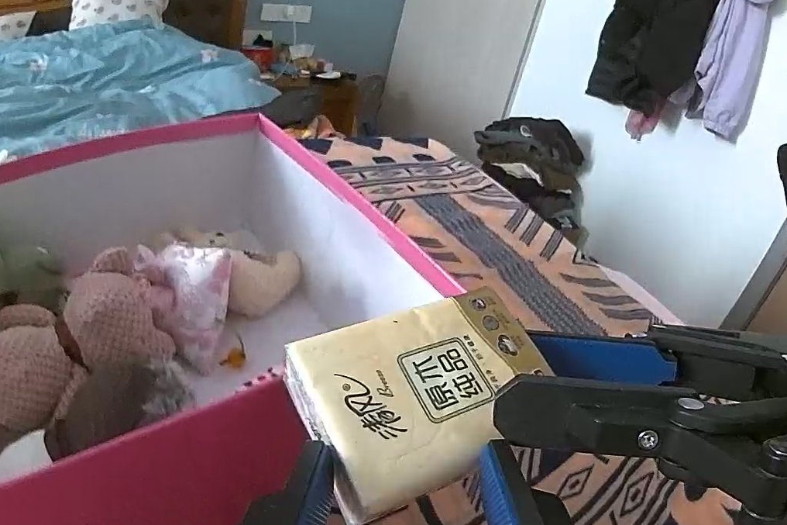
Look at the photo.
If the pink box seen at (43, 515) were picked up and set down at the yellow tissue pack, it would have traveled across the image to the right.
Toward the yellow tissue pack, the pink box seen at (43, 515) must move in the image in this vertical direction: up.
